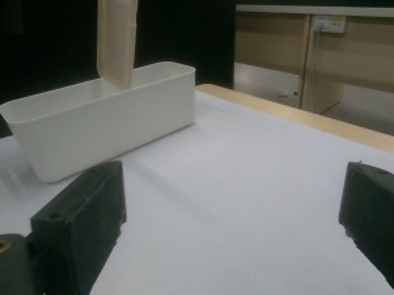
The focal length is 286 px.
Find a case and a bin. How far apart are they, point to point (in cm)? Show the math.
Case: pixel (118, 40), depth ≈ 39.5 cm
Bin: pixel (99, 129), depth ≈ 38.3 cm
Difference across the image ≈ 12.7 cm
Depth difference = 39.5 − 38.3 = 1.2 cm
Distance = √(difference across the image² + depth difference²) = √(12.7² + 1.2²) = 12.8 cm
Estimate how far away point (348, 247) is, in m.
0.262
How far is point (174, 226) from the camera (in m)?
0.298
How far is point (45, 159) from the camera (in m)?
0.356
